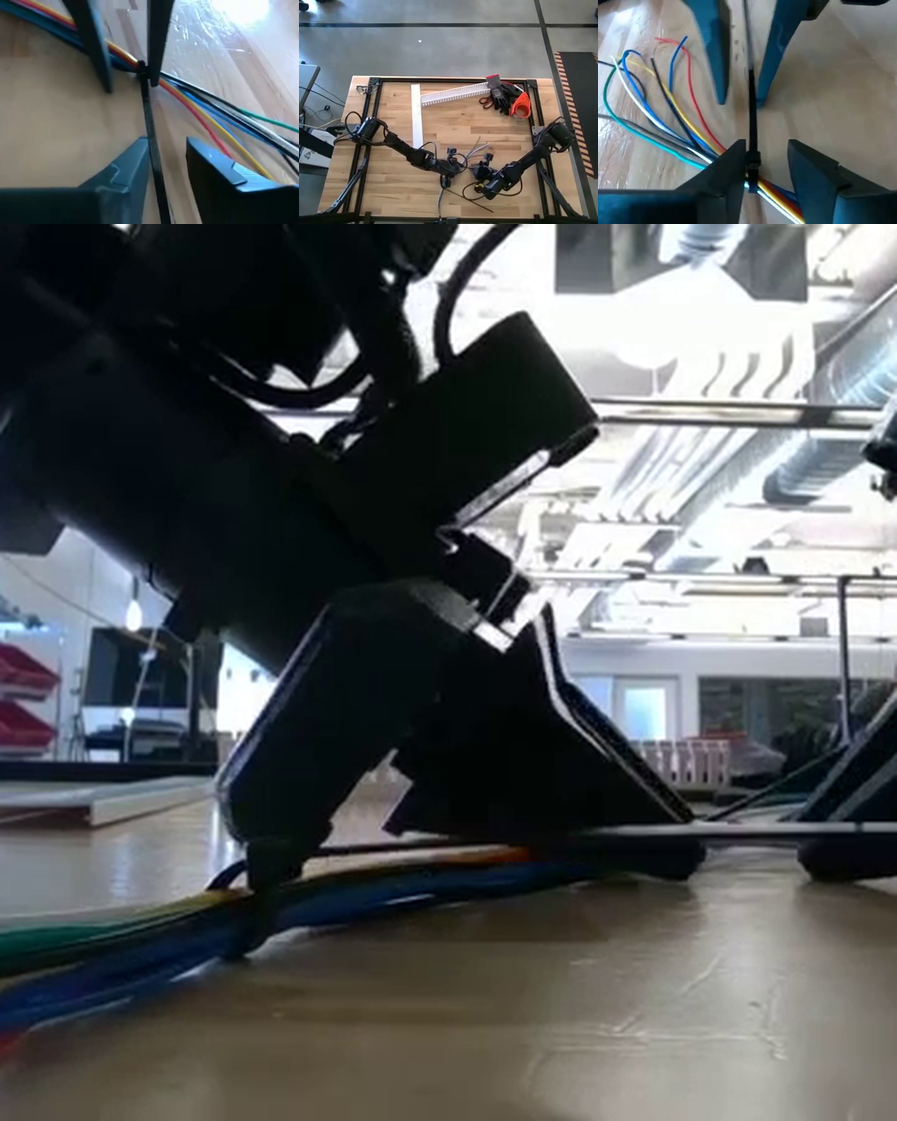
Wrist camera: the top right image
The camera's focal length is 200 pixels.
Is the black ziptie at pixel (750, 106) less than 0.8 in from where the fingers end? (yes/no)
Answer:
no
